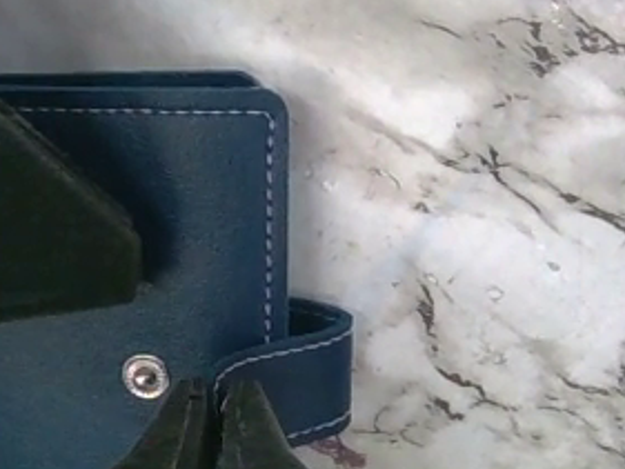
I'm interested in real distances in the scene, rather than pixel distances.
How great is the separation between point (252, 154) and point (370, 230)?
0.030 m

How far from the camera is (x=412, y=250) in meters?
0.164

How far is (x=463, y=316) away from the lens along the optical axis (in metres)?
0.167

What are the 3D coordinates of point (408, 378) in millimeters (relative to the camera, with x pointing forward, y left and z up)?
(172, -19, -29)

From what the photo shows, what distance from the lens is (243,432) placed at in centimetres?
11.3

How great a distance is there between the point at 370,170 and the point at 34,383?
0.243 feet

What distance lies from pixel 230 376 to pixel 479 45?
7.1cm

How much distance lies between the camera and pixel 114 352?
0.515 ft

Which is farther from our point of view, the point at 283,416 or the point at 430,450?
the point at 430,450

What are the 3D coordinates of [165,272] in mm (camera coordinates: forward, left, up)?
(152, 26, -7)

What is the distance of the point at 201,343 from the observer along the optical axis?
0.510ft

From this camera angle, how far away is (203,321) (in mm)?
154

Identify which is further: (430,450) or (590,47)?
(430,450)

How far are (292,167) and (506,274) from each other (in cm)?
4.4

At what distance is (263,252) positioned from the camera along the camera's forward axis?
5.91 inches

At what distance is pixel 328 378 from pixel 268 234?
0.096 ft

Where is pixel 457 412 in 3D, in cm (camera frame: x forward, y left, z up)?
(17.3, -2.8, -3.5)

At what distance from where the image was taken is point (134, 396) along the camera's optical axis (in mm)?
159

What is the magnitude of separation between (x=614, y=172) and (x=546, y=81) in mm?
20

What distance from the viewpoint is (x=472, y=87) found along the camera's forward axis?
0.155 meters
